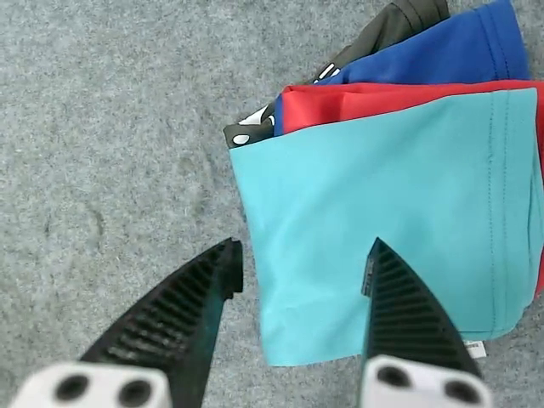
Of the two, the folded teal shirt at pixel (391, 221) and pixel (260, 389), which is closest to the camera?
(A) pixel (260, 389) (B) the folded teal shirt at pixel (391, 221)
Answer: B
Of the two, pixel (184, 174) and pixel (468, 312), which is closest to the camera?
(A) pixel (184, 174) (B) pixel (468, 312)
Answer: B
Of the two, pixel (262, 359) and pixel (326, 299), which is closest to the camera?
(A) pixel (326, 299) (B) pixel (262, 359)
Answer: A
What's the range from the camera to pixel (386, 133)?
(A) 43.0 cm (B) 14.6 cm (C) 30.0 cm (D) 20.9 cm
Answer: D
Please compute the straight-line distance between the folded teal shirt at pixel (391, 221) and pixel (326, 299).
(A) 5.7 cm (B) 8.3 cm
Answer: A
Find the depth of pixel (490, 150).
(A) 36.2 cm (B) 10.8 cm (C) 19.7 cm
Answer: C
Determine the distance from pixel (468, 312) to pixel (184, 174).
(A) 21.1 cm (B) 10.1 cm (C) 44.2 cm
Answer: A
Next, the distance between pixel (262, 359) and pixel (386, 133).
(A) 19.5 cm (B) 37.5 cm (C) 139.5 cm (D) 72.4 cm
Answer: A
